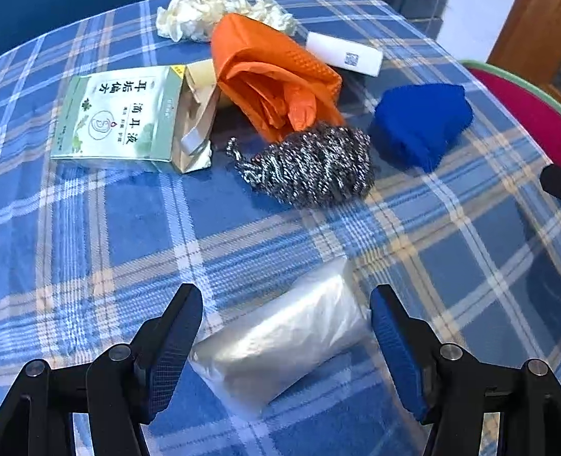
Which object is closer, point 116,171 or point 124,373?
point 124,373

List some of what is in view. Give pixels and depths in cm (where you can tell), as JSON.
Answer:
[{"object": "table", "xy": [41, 267], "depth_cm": 13.9}, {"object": "clear plastic bag", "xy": [283, 341]}]

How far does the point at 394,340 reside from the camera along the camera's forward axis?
0.286 ft

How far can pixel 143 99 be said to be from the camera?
151 millimetres

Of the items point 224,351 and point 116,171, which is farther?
point 116,171

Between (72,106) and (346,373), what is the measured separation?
0.690ft

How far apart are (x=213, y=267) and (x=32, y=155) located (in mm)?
170

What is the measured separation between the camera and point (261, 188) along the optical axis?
155 millimetres

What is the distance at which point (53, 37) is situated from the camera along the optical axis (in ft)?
0.888

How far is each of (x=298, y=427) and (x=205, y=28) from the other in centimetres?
28.9

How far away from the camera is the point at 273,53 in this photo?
0.141 m

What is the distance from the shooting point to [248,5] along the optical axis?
0.718ft

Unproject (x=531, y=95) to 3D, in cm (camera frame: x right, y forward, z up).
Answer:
(40.2, 35.1, 20.5)

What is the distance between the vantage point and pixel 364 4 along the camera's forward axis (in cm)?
33.6

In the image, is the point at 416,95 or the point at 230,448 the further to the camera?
the point at 416,95

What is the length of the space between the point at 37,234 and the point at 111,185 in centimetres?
5.8

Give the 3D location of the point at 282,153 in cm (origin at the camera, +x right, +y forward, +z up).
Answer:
(0.1, 14.4, 3.5)

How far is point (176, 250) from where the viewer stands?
6.01 inches
